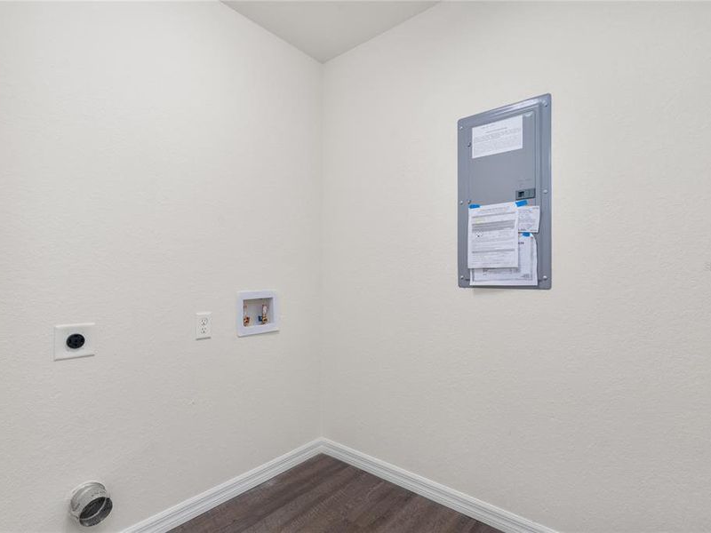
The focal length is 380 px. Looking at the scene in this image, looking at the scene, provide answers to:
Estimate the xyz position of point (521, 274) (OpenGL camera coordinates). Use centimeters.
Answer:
(69, -3, -158)

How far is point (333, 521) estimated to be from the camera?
167 centimetres

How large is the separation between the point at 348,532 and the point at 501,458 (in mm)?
722

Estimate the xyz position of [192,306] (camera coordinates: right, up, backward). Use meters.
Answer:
(-0.74, -0.18, -1.70)

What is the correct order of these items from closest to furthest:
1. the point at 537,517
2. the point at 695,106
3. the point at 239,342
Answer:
the point at 695,106
the point at 537,517
the point at 239,342

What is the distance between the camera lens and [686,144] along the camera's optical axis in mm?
1281

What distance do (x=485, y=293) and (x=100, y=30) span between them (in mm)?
1871

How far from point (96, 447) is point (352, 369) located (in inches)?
48.1

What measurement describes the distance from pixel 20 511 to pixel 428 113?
2.25m

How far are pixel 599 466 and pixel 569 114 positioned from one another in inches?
52.9

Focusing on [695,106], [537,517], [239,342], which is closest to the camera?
[695,106]

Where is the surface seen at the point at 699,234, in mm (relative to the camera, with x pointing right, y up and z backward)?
(1126, 103, -1258)

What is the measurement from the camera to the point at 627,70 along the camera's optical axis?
1.38 meters

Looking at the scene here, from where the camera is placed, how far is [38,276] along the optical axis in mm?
1288

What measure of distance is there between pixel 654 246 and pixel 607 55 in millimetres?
726

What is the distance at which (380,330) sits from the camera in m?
2.05

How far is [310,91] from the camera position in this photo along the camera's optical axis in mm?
2277

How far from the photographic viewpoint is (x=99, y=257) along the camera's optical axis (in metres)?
1.43

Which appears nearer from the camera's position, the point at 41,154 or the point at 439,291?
the point at 41,154

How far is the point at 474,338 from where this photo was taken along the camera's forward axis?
1718 mm

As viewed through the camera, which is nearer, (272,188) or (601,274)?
(601,274)

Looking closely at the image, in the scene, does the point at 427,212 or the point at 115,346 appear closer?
the point at 115,346

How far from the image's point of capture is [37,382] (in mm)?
1286
